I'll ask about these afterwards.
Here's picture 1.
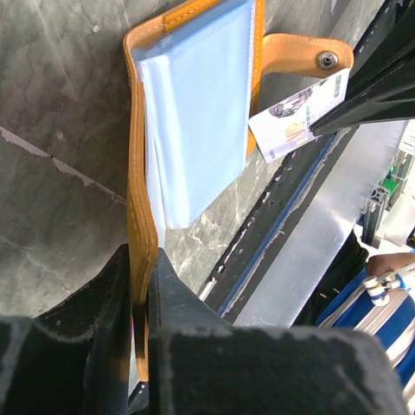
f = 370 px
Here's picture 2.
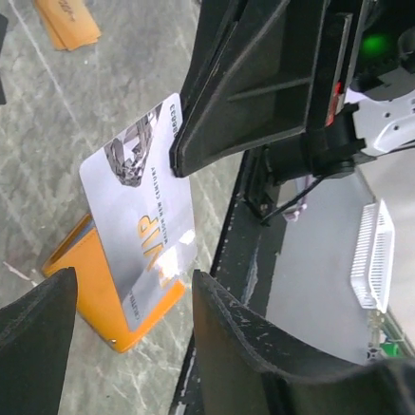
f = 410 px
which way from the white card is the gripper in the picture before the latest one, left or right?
left
